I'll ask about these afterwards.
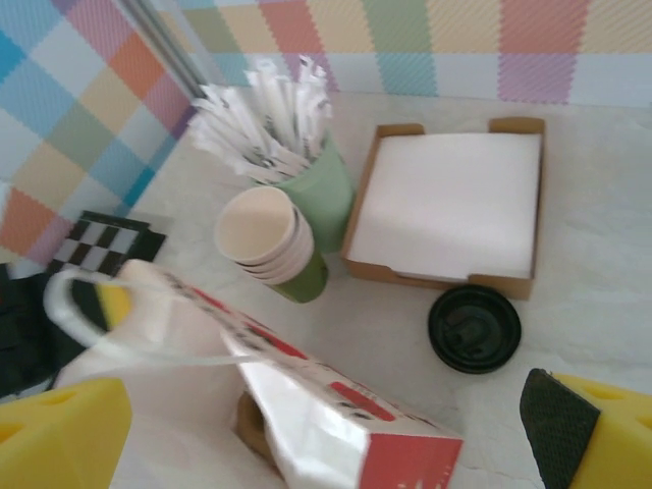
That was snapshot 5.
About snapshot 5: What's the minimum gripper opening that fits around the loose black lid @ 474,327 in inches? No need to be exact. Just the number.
4
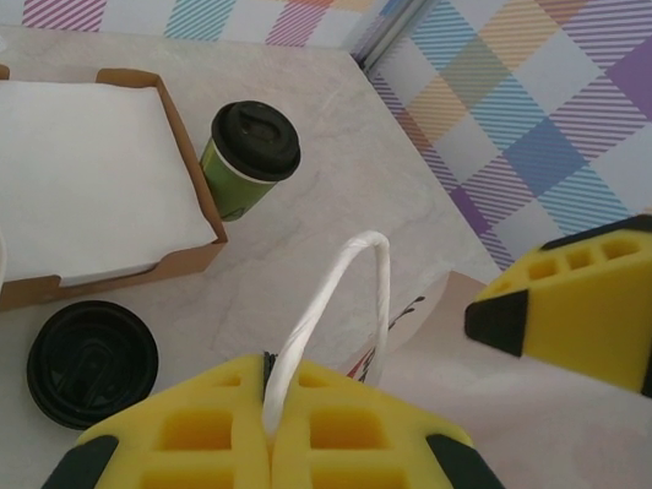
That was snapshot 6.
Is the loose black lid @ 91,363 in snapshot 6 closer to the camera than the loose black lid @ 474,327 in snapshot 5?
Yes.
